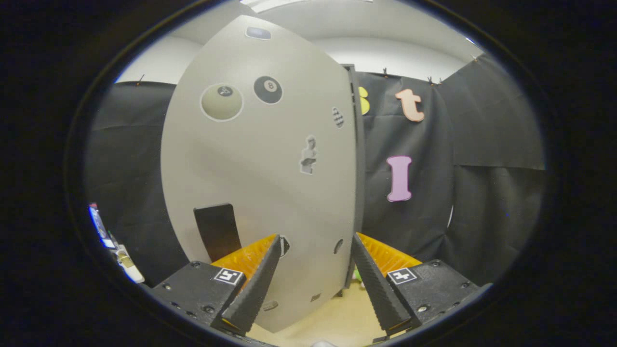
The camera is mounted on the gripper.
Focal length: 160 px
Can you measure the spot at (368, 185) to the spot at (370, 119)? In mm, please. I'd say 447 mm.
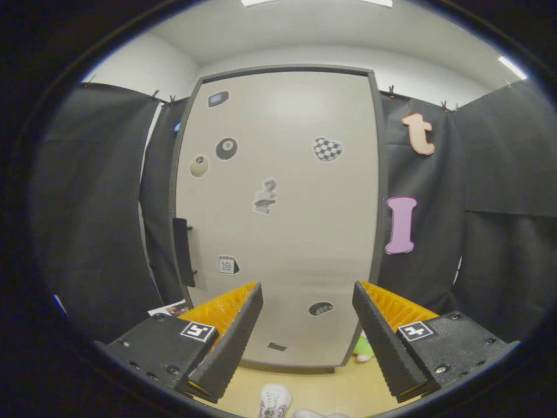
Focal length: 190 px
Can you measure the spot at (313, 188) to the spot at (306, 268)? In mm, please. I'd say 161 mm.
